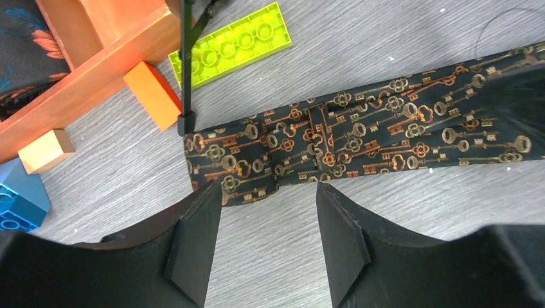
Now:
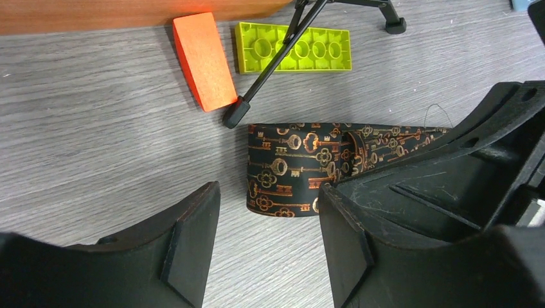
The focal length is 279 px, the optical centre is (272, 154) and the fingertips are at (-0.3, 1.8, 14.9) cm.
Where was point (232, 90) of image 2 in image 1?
[173, 111]
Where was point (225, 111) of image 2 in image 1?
[177, 128]
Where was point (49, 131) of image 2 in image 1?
[102, 162]
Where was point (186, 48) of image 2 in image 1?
[138, 95]
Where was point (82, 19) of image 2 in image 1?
[87, 100]
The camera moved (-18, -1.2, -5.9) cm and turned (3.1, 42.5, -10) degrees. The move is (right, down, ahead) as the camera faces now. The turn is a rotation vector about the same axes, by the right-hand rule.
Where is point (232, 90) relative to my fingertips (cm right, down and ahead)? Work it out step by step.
In image 1: (173, 111)
Lens distortion: small
With the camera's turn undone = (173, 111) rotated by (-3.1, -42.5, 10) degrees = (-220, 31)
Parallax in x = -220 - 232 = -452 px
Pixels from centre = -220 - 272 = -492 px
Depth = (focal length * move right - pixels from centre * move ahead) / parallax = (279 * (-18) - (-492) * (-5.9)) / (-452) = (-5022 - 2902.8) / (-452) = -7924.8 / (-452) = 17.5 cm
Right of the camera = (x - centre x) * depth / focal length = (232 - 272) * 17.5 / 279 = -2.5 cm
Down from the camera = (y - centre y) * depth / focal length = (90 - 154) * 17.5 / 279 = -4.0 cm
From the fingertips = (right, down, depth) - fingertips = (-2.5, -4.0, 17.5) - (-0.3, 1.8, 14.9) = (-2.2, -5.8, 2.6) cm
Between the fingers? no
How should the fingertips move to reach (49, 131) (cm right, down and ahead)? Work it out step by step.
In image 1: (102, 162)
Lens distortion: small
With the camera's turn undone = (102, 162) rotated by (-3.1, -42.5, 10) degrees = (-685, 75)
Parallax in x = -685 - 49 = -734 px
Pixels from centre = -685 - 272 = -957 px
Depth = (focal length * move right - pixels from centre * move ahead) / parallax = (279 * (-18) - (-957) * (-5.9)) / (-734) = (-5022 - 5646.3) / (-734) = -10668.3 / (-734) = 14.5 cm
Right of the camera ≈ -11.8 cm
Down from the camera ≈ -1.2 cm
From the fingertips = (right, down, depth) - fingertips = (-11.8, -1.2, 14.5) - (-0.3, 1.8, 14.9) = (-11.5, -3.0, -0.4) cm
Between the fingers? no
